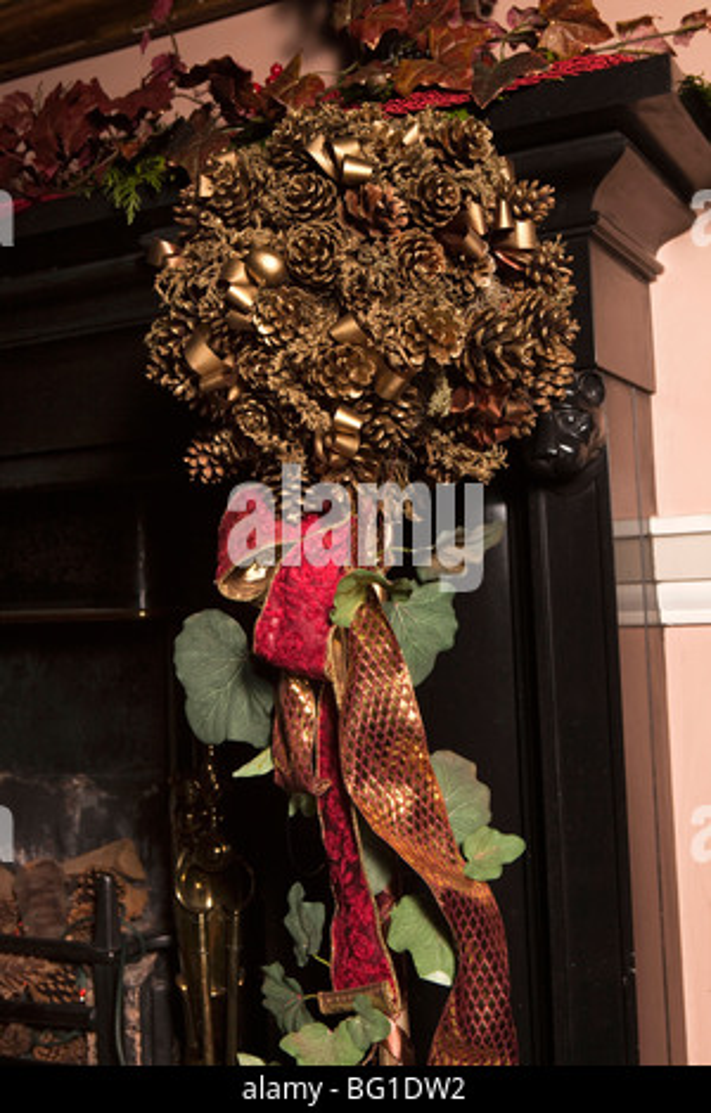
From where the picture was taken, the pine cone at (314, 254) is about 1.18 m away.
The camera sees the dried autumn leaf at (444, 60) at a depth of 1.39 m.
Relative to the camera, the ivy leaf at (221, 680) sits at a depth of 1.36 m.
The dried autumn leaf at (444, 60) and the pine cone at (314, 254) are 0.29 m apart.
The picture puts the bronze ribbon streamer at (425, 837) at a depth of 1.28 m.
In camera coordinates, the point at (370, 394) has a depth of 1.19 m.
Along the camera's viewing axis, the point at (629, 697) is 1.40 m out.
